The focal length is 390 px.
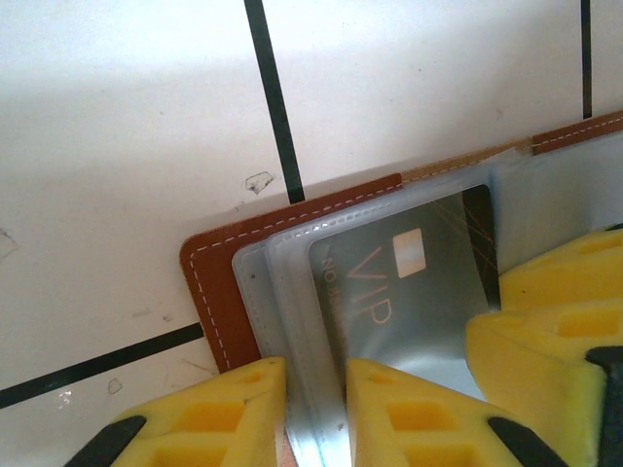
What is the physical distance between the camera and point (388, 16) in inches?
3.65

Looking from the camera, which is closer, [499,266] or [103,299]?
[103,299]

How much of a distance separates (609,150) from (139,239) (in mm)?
132

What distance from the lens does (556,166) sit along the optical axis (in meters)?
0.10

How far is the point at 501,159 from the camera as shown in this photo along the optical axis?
106 mm

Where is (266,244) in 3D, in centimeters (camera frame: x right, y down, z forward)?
(-1.0, 0.2, 8.5)

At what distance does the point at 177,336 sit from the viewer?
89mm

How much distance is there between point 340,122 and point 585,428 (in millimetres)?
77

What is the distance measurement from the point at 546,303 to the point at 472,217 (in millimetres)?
30

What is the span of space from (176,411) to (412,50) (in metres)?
0.10

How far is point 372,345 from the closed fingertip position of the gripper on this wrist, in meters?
0.02

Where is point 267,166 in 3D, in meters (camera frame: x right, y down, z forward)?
(-0.010, -0.016, 0.089)

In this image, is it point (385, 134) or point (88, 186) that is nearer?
point (88, 186)

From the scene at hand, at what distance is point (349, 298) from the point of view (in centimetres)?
9.0

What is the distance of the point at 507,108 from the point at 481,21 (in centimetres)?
2.5

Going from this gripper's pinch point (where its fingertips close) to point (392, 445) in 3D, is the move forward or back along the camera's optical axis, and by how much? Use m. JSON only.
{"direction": "back", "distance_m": 0.038}

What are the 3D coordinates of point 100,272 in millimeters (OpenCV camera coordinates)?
(-44, 8, 81)

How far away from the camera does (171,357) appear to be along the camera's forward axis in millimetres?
90

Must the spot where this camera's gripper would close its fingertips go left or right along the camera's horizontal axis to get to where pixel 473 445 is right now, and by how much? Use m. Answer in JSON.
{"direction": "right", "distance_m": 0.023}

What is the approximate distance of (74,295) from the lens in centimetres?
8.0

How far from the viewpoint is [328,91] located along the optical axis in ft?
0.30

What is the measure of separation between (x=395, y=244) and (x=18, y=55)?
0.279 ft

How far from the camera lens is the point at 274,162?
0.09 m

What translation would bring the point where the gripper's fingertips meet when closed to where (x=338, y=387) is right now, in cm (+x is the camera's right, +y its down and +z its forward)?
(0.6, 0.3, 0.0)
